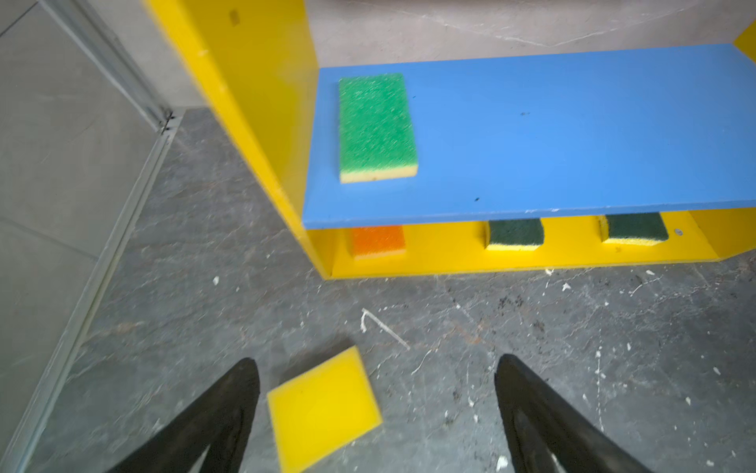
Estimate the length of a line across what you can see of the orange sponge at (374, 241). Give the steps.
True size ≈ 6.8 cm
Edges: (351, 243), (404, 240)
Size in the image = √((404 - 351)² + (243 - 240)²) = 53 px
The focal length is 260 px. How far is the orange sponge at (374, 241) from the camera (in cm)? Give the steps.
Distance = focal length · true size / size in the image = 260 · 6.8 / 53 = 33.4 cm
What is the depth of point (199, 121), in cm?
50.0
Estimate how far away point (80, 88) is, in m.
0.413
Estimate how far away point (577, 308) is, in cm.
31.9
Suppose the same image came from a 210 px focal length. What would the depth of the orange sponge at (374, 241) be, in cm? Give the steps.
Distance = focal length · true size / size in the image = 210 · 6.8 / 53 = 26.9 cm
